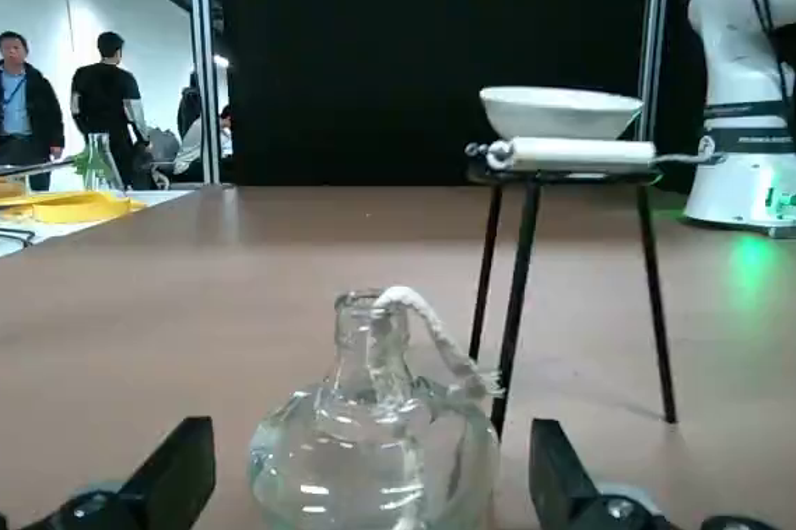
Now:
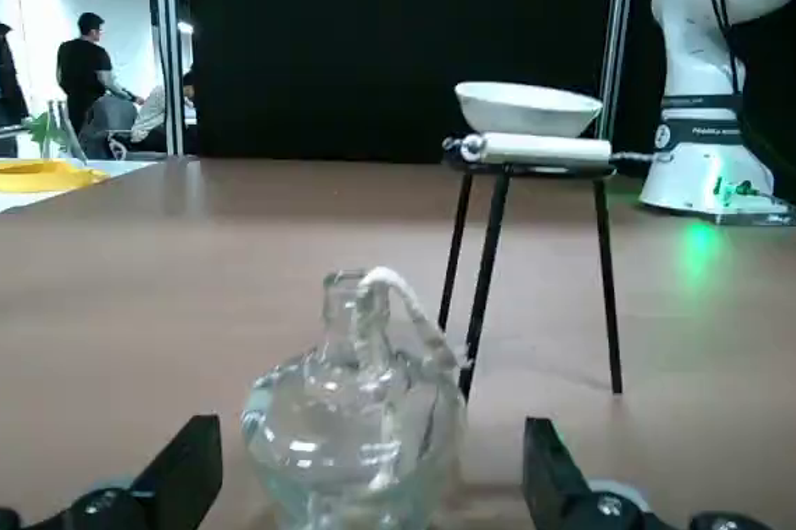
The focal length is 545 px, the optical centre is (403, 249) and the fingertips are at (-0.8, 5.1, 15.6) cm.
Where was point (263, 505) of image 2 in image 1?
out of view
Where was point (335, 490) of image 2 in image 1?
out of view
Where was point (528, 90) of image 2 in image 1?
[559, 92]
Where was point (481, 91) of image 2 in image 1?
[508, 95]
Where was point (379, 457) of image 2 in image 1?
[401, 501]
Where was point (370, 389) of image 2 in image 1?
[388, 422]
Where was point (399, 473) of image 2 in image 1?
[424, 519]
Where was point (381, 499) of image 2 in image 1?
out of view
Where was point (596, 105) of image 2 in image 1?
[635, 104]
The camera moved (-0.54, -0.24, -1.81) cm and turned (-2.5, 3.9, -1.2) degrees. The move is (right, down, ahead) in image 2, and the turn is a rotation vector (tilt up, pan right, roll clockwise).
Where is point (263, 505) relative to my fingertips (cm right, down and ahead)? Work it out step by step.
In image 1: out of view, so can't triangulate
Depth by eye ≈ 20.6 cm
Right of the camera = (x − centre x) × depth / focal length = (263 − 403) × 20.6 / 545 = -5.3 cm
Down from the camera = (y − centre y) × depth / focal length = (505 − 249) × 20.6 / 545 = 9.7 cm
Offset = (right, down, depth) − fingertips = (-5.3, 9.7, 20.6) − (-0.8, 5.1, 15.6) = (-4.5, 4.6, 5.0) cm
Is that point where the fingertips would close? no
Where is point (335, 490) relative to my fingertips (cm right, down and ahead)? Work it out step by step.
In image 1: out of view, so can't triangulate
Depth by eye ≈ 16.3 cm
Right of the camera = (x − centre x) × depth / focal length = (335 − 403) × 16.3 / 545 = -2.0 cm
Down from the camera = (y − centre y) × depth / focal length = (490 − 249) × 16.3 / 545 = 7.2 cm
Offset = (right, down, depth) − fingertips = (-2.0, 7.2, 16.3) − (-0.8, 5.1, 15.6) = (-1.2, 2.1, 0.7) cm
Is that point where the fingertips would close? no
